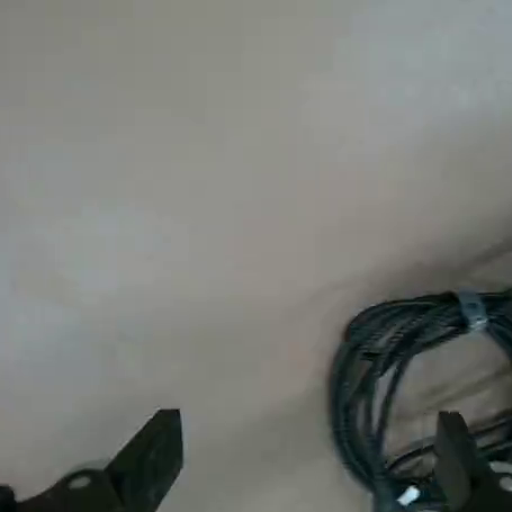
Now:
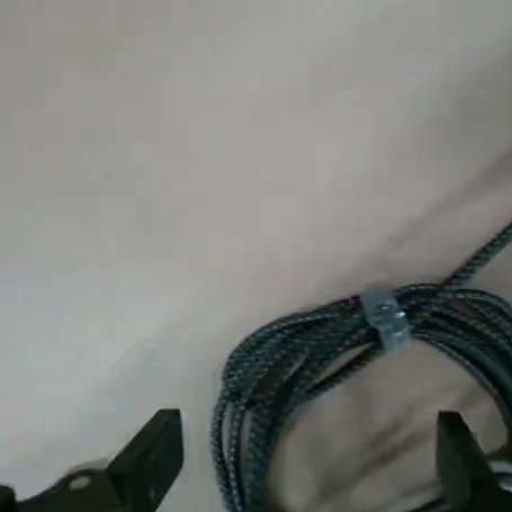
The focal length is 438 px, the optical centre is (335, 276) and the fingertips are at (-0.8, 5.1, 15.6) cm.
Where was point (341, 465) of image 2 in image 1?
[410, 404]
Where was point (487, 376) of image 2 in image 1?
out of view
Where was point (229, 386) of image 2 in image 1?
[351, 339]
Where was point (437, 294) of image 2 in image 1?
[502, 301]
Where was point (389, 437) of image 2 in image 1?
[447, 389]
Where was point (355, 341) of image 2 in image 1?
[442, 322]
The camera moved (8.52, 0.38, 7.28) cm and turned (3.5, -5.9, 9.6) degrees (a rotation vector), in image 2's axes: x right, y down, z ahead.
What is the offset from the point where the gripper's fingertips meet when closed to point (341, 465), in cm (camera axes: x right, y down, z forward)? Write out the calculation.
Same point in image 1: (410, 404)
Lens distortion: small
Without the rotation = (410, 404) rotated by (-3.5, 5.9, -9.6) degrees = (483, 418)
Parallax in x = 483 - 341 = 142 px
Pixels from centre = 483 - 335 = 148 px
Depth = (focal length * move right - pixels from centre * move ahead) / parallax = (438 * 8.52 - 148 * 7.28) / 142 = (3731.76 - 1077.44) / 142 = 2654.32 / 142 = 18.7 cm
Right of the camera = (x - centre x) * depth / focal length = (341 - 335) * 18.7 / 438 = 0.3 cm
Down from the camera = (y - centre y) * depth / focal length = (465 - 276) * 18.7 / 438 = 8.1 cm
Offset = (right, down, depth) - fingertips = (0.3, 8.1, 18.7) - (-0.8, 5.1, 15.6) = (1.1, 3.0, 3.1) cm
Would the fingertips close on that exact spot? no
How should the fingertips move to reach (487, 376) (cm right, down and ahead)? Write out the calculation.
Same point in image 1: out of view, so can't triangulate
Depth ≈ 17.1 cm
Right of the camera = (x - centre x) * depth / focal length = (487 - 335) * 17.1 / 438 = 5.9 cm
Down from the camera = (y - centre y) * depth / focal length = (376 - 276) * 17.1 / 438 = 3.9 cm
Offset = (right, down, depth) - fingertips = (5.9, 3.9, 17.1) - (-0.8, 5.1, 15.6) = (6.7, -1.2, 1.5) cm
Would the fingertips close on that exact spot? no
